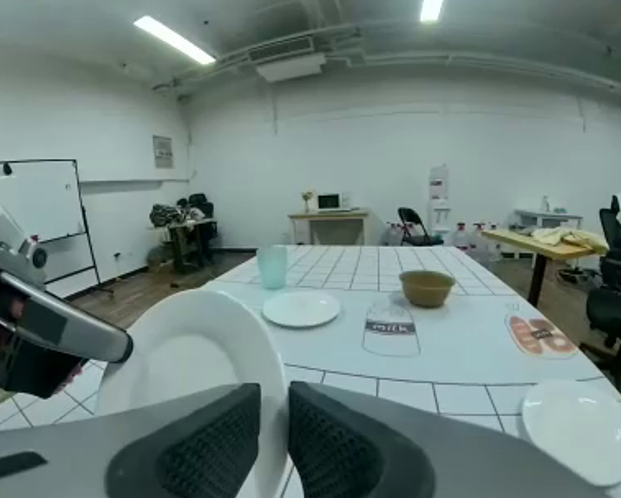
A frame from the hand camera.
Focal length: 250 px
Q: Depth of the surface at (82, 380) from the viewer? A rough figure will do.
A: Close to 10 in.
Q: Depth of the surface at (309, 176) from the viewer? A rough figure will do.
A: Close to 153 in.
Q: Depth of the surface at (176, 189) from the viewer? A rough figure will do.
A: Close to 161 in.
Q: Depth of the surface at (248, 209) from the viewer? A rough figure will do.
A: Close to 168 in.
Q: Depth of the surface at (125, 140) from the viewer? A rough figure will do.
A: Close to 115 in.
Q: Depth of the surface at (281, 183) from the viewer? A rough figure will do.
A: Close to 159 in.
